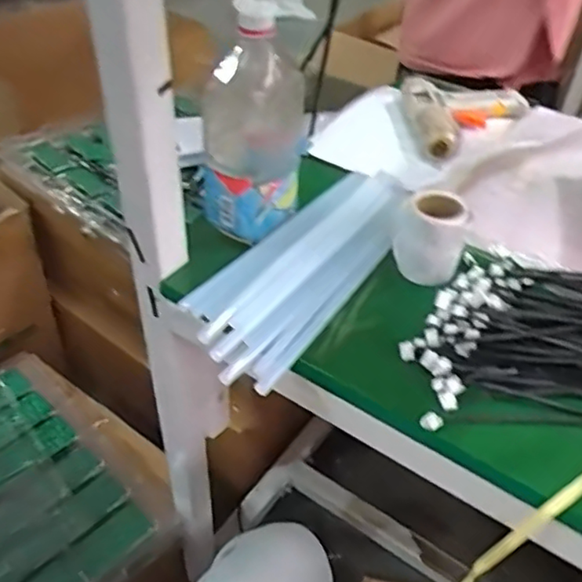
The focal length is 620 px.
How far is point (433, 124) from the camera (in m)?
0.81
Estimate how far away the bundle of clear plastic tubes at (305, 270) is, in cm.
61.6
